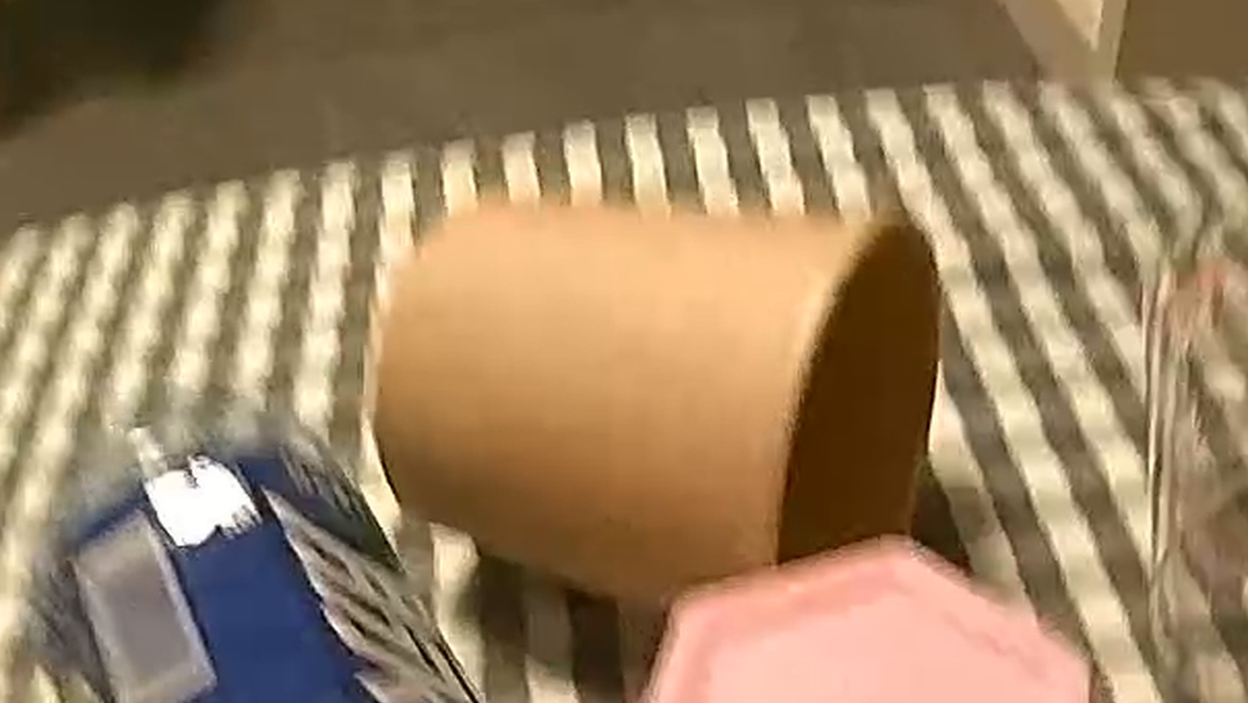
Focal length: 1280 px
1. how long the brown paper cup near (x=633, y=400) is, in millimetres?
115 millimetres, roughly.
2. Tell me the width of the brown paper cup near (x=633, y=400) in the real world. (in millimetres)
It measures about 69 millimetres.
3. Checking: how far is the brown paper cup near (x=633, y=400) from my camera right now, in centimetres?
Its depth is about 20.8 centimetres.
